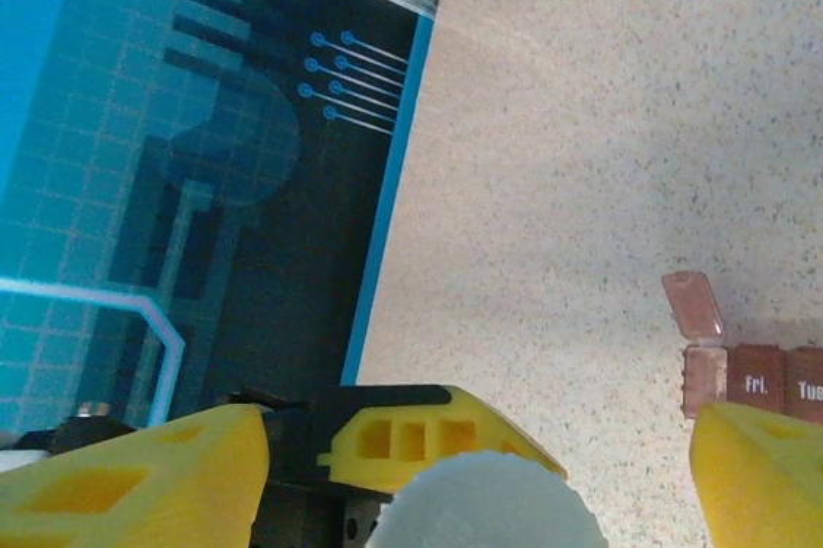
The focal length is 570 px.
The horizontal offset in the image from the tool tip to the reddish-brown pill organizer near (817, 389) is 151 millimeters right.
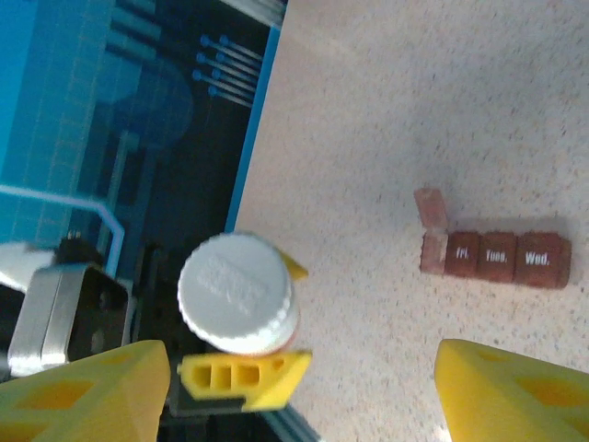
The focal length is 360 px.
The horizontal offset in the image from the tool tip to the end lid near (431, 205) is 118 millimeters right.
